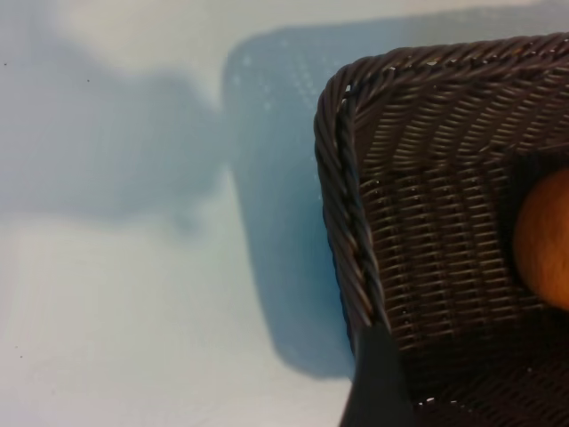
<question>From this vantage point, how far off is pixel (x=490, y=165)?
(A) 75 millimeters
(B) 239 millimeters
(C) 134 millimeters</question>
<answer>B</answer>
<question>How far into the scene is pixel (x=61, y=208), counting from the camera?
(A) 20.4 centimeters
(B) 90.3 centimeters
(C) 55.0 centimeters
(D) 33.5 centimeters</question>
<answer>A</answer>
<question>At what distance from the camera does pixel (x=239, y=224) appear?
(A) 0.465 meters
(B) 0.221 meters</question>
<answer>B</answer>
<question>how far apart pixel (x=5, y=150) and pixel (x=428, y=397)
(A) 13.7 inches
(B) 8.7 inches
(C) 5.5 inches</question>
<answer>B</answer>
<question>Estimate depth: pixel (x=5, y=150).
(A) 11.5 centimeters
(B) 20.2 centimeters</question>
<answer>B</answer>
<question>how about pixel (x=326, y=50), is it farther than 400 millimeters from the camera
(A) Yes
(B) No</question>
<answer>B</answer>
